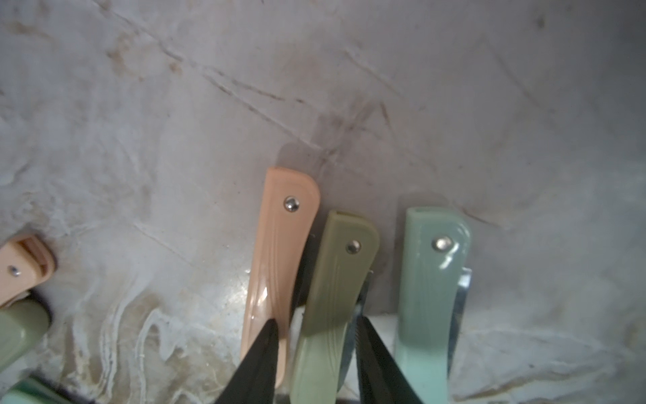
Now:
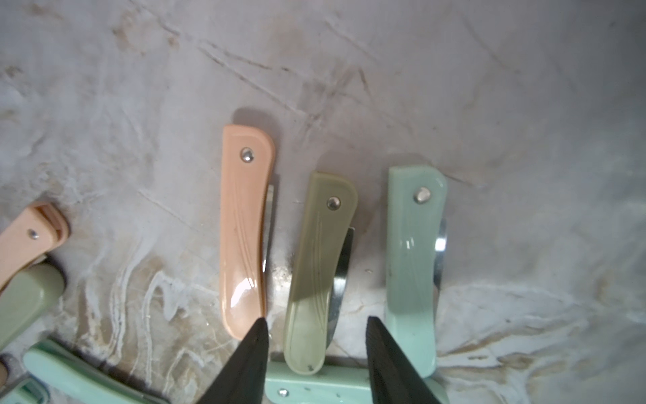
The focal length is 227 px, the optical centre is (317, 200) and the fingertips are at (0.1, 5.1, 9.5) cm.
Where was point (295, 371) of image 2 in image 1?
out of view
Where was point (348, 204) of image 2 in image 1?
[369, 248]
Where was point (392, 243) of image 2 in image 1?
[406, 288]
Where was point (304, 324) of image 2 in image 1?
[315, 371]
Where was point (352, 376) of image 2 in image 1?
out of view
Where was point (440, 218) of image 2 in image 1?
[462, 268]
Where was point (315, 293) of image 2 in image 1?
[327, 338]
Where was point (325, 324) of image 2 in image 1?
[337, 370]
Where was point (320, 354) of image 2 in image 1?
[330, 400]
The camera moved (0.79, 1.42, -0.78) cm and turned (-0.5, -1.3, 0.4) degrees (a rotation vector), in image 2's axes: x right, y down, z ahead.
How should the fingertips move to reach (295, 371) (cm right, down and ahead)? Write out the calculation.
Match in image 1: out of view, so can't triangulate
Estimated depth ~ 11.9 cm
Right of the camera ~ -1.1 cm
Down from the camera ~ 8.4 cm
Offset = (right, down, depth) - fingertips = (-1.1, 8.4, 11.9) - (0.1, 5.1, 9.5) = (-1.2, 3.3, 2.4) cm
Is that point where the fingertips would close? no
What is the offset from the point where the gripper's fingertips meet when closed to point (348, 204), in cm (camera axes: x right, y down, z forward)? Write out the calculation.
Match in image 1: (369, 248)
Lens distortion: small
Corrected for the turn = (369, 248) rotated by (0.5, 1.3, -0.4) degrees = (375, 246)
Disparity in y = 246 - 204 = 42 px
Pixels from centre = 246 - 200 = 46 px
Depth = (focal length * move down - pixels from centre * move ahead) / disparity = (227 * 1.42 - 46 * (-0.78)) / 42 = (322.34 - (-35.88)) / 42 = 358.22 / 42 = 8.5 cm
Right of the camera = (x - centre x) * depth / focal length = (348 - 317) * 8.5 / 227 = 1.2 cm
Down from the camera = (y - centre y) * depth / focal length = (204 - 200) * 8.5 / 227 = 0.1 cm
Offset = (right, down, depth) - fingertips = (1.2, 0.1, 8.5) - (0.1, 5.1, 9.5) = (1.1, -5.0, -1.0) cm
Is that point where the fingertips would close? no
